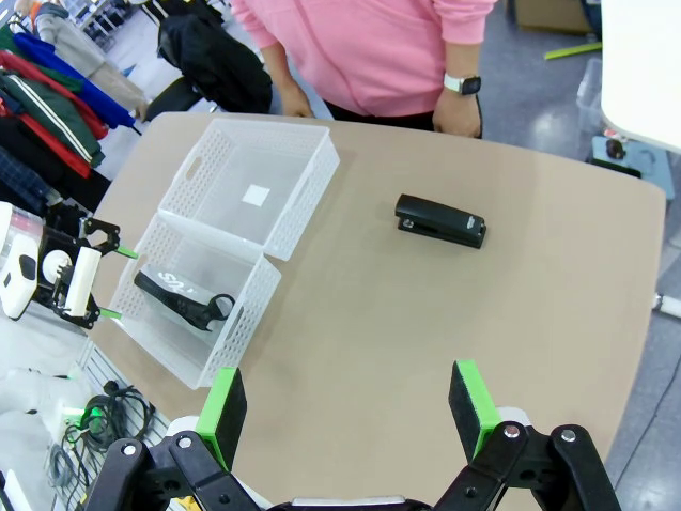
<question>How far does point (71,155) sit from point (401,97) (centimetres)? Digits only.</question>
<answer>166.5</answer>
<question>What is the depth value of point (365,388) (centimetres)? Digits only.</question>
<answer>46.6</answer>
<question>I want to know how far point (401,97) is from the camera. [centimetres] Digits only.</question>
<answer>66.1</answer>
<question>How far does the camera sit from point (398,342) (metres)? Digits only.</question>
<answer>0.474</answer>
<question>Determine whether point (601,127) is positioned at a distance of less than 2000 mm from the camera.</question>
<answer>yes</answer>
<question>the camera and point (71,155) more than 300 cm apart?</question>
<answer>no</answer>
